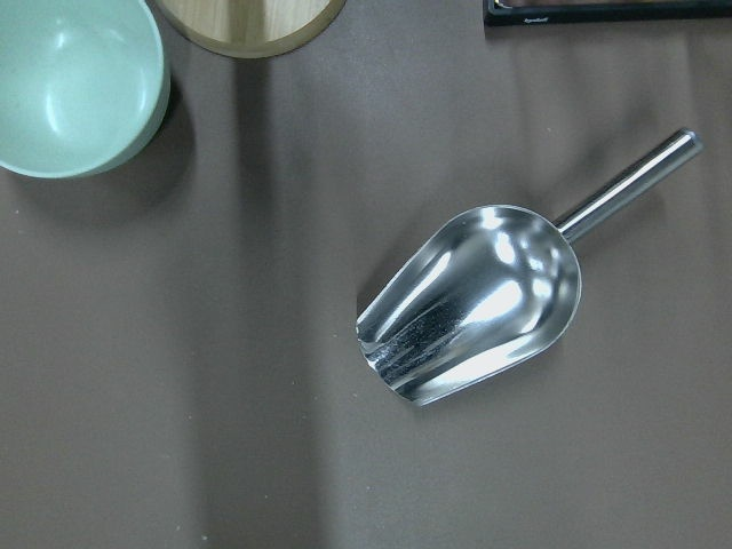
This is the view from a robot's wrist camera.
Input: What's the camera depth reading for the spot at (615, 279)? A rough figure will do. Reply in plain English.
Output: Estimated at 36cm.
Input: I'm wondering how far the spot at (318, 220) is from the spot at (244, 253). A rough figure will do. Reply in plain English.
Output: About 6cm, straight-line.
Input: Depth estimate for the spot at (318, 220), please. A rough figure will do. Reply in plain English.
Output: The depth is 36cm.
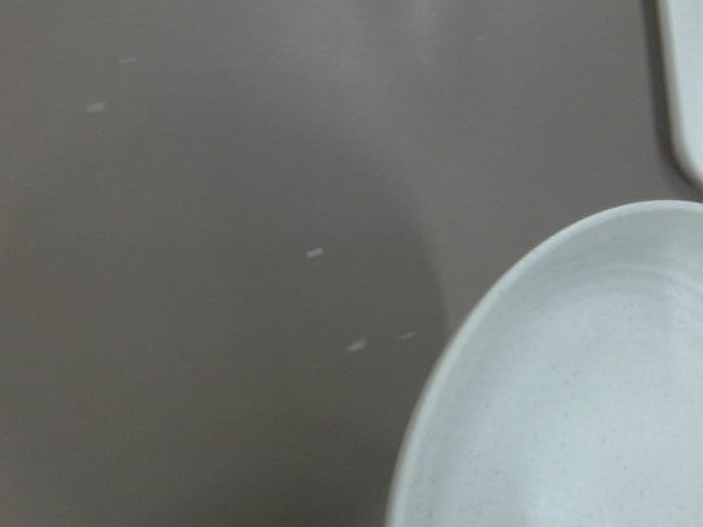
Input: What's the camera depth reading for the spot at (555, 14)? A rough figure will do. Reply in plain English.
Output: Estimated at 37cm.
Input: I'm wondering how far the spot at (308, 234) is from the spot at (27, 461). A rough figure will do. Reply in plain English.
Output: About 15cm, straight-line.
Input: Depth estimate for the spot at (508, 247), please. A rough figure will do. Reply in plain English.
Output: The depth is 33cm.
